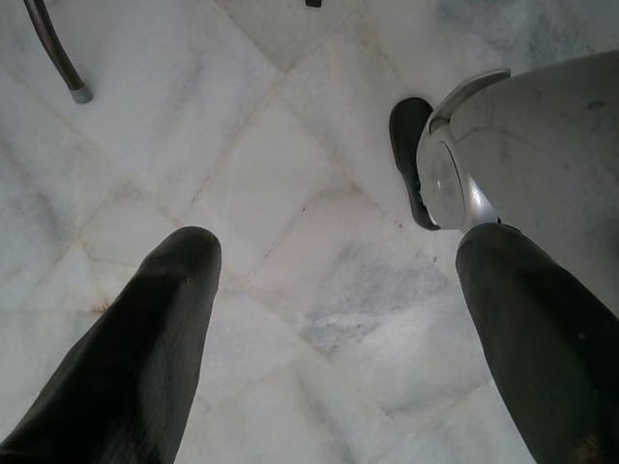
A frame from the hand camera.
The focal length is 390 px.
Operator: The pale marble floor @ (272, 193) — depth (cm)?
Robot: I'd say 59 cm.
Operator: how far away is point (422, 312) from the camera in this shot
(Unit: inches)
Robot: That's 24 in.
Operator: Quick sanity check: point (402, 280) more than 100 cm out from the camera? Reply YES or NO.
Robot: NO
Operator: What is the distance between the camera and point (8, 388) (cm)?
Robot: 71 cm or so.
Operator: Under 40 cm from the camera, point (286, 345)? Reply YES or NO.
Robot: NO
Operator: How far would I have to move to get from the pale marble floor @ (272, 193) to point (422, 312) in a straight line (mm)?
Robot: 303 mm or so.
